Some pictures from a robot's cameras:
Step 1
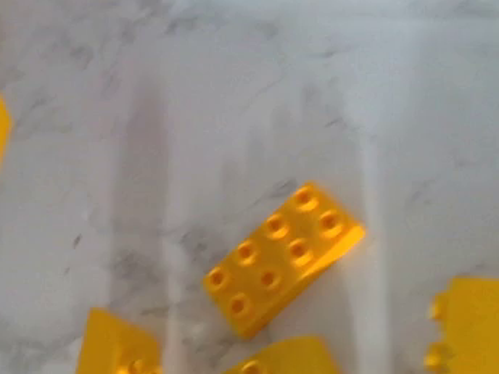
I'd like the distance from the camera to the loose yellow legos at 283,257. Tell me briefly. Its depth is about 22.7 cm.
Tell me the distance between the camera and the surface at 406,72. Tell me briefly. Its depth is about 25.6 cm.
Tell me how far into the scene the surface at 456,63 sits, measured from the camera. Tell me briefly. Estimated at 24.8 cm.
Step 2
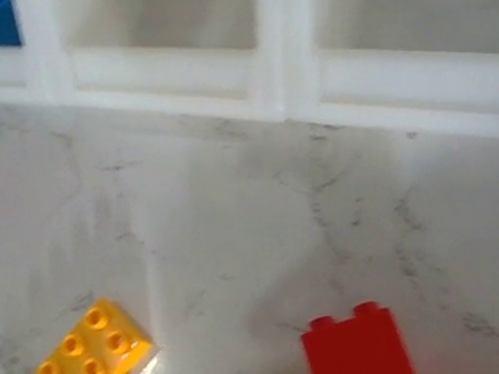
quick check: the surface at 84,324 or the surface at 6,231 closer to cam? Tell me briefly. The surface at 84,324, by the look of it.
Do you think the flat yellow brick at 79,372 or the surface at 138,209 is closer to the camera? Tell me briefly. Closer: the flat yellow brick at 79,372
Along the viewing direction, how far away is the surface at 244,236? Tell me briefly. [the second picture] Roughly 25.3 cm.
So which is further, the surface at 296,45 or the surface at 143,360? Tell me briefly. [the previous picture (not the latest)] The surface at 296,45 is more distant.
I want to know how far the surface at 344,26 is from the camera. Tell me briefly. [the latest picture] I'd say 25.8 cm.
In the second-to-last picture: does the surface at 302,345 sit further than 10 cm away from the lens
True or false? true
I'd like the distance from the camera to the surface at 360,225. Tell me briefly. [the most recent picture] About 24.0 cm.
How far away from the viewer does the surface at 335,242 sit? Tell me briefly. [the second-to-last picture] 22.1 cm from the camera.
